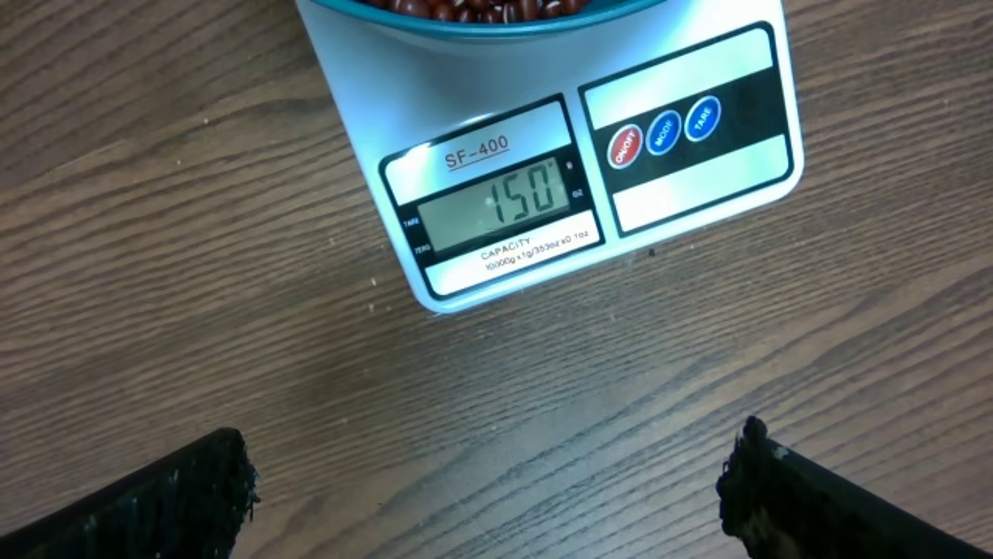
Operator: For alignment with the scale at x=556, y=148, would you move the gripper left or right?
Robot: Right, as far as I can tell.
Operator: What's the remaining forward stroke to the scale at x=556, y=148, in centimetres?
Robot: 10.9 cm forward.
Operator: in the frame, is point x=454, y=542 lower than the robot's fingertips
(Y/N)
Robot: Y.
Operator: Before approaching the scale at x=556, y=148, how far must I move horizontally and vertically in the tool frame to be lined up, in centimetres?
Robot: To center the scale at x=556, y=148 on the tool axis, the gripper moves 2.1 cm right and 3.6 cm up.
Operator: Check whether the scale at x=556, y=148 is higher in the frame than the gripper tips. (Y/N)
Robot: Y.
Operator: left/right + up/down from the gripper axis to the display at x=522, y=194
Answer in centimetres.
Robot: Move the gripper 0.9 cm right and 2.0 cm up.
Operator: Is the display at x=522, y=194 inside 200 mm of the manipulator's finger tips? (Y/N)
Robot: Y
